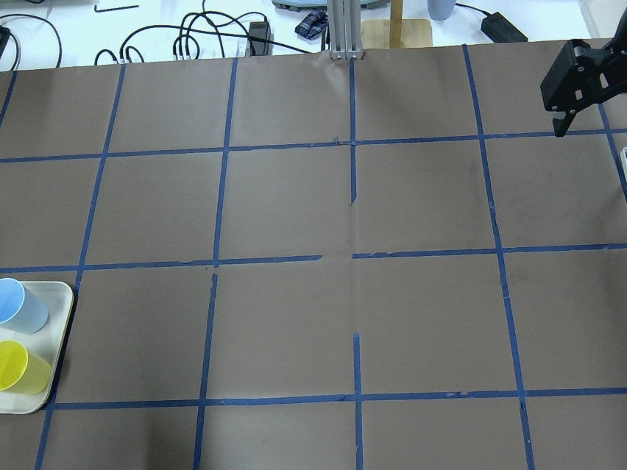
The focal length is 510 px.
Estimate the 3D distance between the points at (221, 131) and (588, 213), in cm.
69.6
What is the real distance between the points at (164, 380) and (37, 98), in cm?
70.1
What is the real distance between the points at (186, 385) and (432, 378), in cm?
38.3
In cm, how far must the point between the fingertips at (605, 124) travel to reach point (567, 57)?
11.5
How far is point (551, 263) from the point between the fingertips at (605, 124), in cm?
39.0
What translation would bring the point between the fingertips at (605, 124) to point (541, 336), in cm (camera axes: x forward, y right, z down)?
30.5, 5.4, 25.1
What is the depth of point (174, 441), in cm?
77.3
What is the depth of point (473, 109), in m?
0.997
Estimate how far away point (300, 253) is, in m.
0.892
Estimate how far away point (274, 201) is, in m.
0.938
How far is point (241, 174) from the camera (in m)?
0.967
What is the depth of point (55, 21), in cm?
128.8
